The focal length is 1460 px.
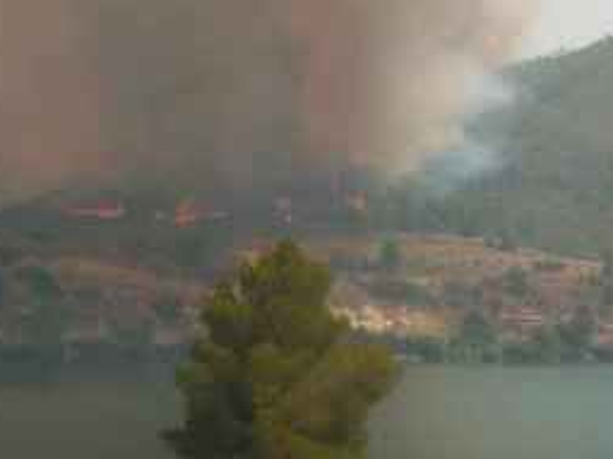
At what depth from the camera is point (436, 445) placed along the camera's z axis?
64.9m

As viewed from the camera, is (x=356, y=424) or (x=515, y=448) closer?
(x=356, y=424)

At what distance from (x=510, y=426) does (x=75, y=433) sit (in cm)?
2413

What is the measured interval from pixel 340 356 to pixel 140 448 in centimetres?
3970

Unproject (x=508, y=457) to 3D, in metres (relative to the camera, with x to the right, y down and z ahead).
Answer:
(8.49, 9.60, 62.05)

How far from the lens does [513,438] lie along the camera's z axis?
7021cm

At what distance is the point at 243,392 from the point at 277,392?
55cm

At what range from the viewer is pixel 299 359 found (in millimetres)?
20953

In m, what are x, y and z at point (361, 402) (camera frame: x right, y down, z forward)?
(0.79, 2.48, 21.07)

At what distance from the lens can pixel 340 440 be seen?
20.9 metres

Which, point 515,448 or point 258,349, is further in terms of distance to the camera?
point 515,448

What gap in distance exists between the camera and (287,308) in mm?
21451

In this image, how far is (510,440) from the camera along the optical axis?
69.0 m

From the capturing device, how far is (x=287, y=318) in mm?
21395

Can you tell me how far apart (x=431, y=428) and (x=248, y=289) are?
52.2 meters

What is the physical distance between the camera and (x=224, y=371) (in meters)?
20.8

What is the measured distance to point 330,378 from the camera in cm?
2061

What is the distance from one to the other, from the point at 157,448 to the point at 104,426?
8.25m

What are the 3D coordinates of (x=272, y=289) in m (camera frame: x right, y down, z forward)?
(-0.49, 0.88, 21.51)

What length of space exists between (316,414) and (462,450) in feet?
144
